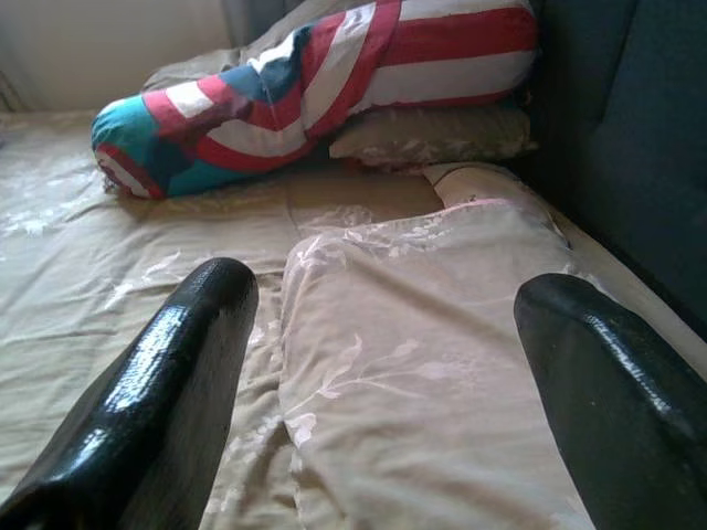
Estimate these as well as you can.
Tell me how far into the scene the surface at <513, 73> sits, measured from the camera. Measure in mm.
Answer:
813 mm
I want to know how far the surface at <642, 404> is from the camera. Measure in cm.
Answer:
6.2 cm
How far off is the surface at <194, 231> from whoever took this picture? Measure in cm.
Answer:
79.4 cm
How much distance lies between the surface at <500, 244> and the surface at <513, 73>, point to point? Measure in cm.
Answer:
42.5 cm
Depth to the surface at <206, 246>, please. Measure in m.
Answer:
0.762 m
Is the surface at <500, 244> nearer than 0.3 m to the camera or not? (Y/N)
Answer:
N
